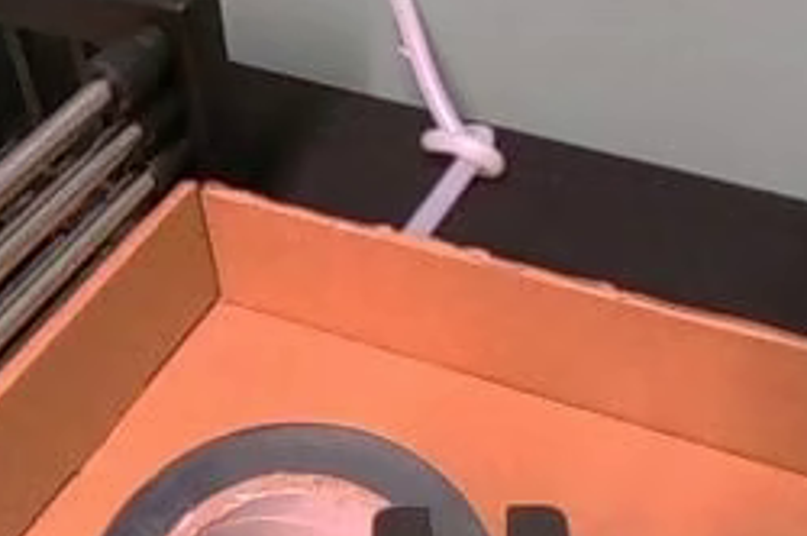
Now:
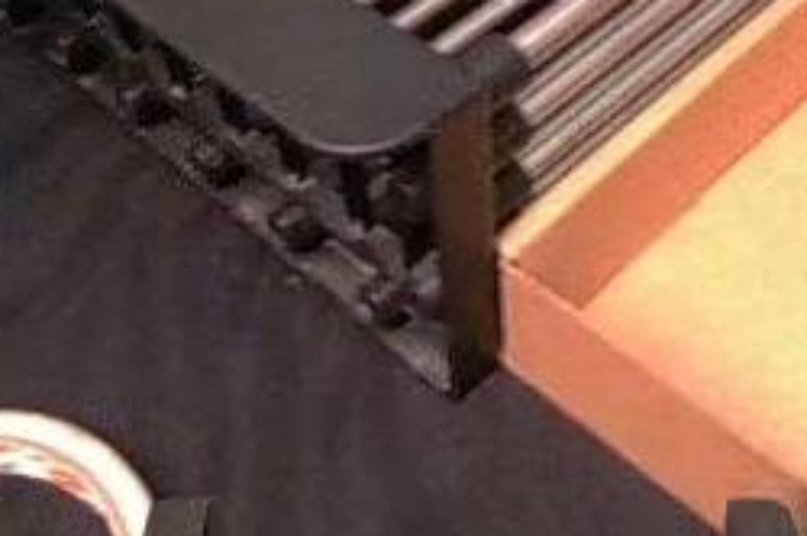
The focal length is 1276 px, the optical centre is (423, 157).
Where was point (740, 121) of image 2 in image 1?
out of view
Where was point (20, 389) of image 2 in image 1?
out of view
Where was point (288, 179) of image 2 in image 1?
out of view
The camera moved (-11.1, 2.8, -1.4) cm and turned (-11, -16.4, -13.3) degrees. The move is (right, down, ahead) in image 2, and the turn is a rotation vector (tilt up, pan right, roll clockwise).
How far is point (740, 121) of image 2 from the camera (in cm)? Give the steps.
Same point in image 1: out of view, so can't triangulate
Depth by eye ≈ 30.3 cm
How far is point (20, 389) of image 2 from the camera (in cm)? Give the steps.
Same point in image 1: out of view, so can't triangulate
Depth by eye ≈ 28.6 cm
